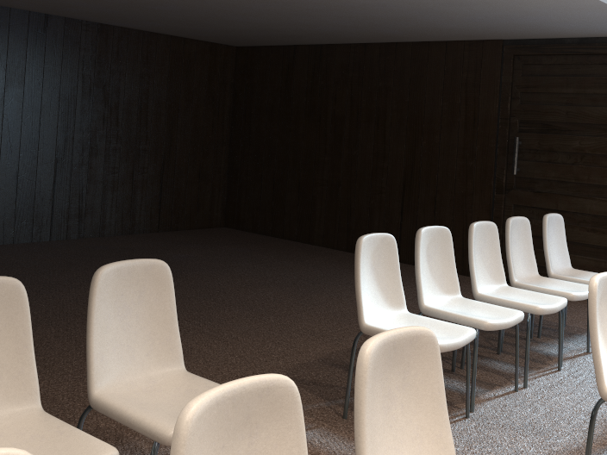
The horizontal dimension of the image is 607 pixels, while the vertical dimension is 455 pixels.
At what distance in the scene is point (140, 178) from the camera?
9123mm

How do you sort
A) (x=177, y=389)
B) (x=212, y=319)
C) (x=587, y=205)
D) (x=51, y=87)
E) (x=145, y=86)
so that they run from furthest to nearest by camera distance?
(x=145, y=86) → (x=51, y=87) → (x=587, y=205) → (x=212, y=319) → (x=177, y=389)

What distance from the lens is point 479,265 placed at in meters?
5.00

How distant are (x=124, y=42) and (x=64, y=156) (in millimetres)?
1521

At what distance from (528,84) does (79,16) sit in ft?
15.6

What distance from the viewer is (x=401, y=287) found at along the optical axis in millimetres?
4205

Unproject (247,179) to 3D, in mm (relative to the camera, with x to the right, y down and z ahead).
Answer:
(-736, -634, 9992)

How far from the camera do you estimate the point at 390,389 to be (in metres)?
2.15

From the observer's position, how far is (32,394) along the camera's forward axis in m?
2.51

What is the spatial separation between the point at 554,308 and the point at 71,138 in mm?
5637

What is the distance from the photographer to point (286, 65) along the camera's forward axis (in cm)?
944

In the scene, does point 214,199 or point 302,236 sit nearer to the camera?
point 302,236

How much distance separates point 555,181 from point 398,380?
18.8 ft

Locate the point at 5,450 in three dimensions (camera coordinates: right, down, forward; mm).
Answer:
(-478, 353, 1262)

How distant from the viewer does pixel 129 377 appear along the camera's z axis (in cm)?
284

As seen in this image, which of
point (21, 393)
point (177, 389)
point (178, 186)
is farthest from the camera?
point (178, 186)

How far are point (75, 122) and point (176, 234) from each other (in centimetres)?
191

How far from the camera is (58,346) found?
4.71 metres

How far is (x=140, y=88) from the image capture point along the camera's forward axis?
8901mm

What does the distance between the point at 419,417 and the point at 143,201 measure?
738 centimetres

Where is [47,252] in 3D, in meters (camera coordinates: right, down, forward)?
(-2.58, 0.24, 7.68)

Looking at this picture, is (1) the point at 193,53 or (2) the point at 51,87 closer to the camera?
(2) the point at 51,87

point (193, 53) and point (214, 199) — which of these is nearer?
point (193, 53)
